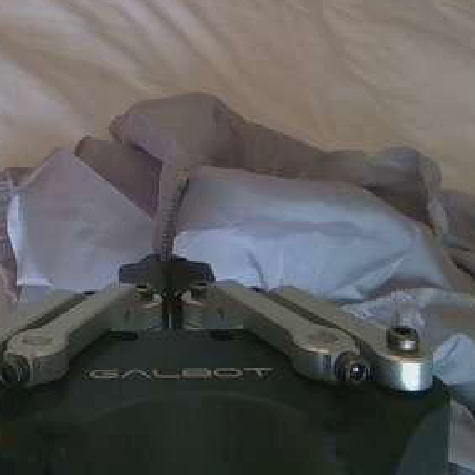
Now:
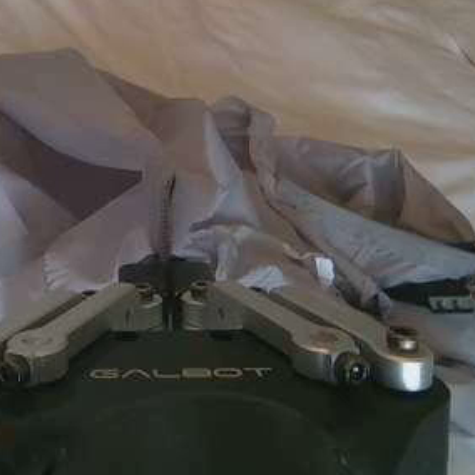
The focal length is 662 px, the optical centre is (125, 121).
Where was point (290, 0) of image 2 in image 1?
[429, 35]
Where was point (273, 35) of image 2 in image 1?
[415, 74]
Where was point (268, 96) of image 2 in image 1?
[415, 139]
